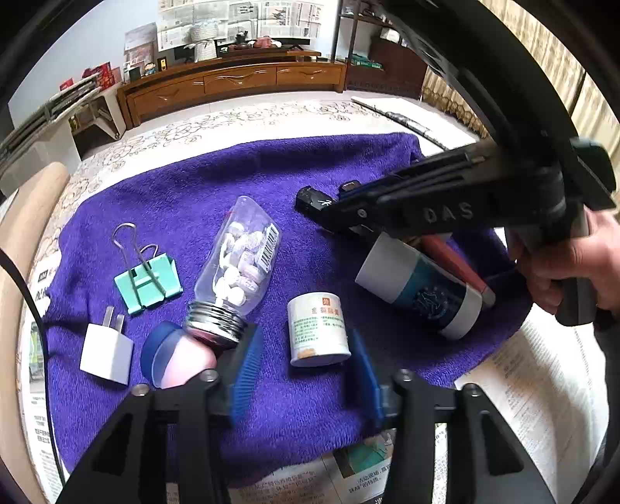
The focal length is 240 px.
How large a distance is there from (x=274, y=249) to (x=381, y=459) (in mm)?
141

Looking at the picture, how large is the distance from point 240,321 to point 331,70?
7.122 ft

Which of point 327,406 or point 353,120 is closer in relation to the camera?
point 327,406

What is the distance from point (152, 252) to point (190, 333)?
85 millimetres

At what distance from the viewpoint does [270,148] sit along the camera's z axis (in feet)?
0.600

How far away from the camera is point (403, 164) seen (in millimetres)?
209

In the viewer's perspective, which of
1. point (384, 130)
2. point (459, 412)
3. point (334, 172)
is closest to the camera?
point (459, 412)

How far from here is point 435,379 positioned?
0.384 feet

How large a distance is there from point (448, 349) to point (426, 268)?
0.059 m

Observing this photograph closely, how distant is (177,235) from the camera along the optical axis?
16.0cm

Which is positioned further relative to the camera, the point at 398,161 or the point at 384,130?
the point at 384,130

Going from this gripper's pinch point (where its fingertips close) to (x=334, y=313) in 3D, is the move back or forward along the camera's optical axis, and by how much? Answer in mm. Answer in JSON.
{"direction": "back", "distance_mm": 19}

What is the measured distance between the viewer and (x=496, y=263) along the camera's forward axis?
0.146m

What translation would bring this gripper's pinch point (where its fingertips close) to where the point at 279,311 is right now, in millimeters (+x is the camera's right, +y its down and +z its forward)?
(-15, -11, 5)

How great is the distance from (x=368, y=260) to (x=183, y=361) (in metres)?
0.108

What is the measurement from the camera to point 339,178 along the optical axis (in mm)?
208

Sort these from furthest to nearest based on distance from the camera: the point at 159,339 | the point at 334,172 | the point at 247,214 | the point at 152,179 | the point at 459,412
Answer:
the point at 334,172, the point at 152,179, the point at 247,214, the point at 159,339, the point at 459,412

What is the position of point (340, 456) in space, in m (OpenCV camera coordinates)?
(0.018, 0.098, 0.096)

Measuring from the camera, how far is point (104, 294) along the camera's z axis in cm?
12.7

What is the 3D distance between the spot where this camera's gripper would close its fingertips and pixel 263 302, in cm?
3.0

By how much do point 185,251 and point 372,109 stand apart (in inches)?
16.11

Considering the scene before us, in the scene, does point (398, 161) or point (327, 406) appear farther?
point (398, 161)

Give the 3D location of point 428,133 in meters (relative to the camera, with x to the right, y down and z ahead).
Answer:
(0.207, -0.231, 0.316)

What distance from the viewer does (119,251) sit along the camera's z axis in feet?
0.477

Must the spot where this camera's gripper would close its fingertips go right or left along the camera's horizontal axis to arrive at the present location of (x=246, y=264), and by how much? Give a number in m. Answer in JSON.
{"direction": "left", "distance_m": 0.030}

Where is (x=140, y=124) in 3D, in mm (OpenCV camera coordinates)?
(-1274, -1119, 1241)

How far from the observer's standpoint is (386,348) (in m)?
0.128
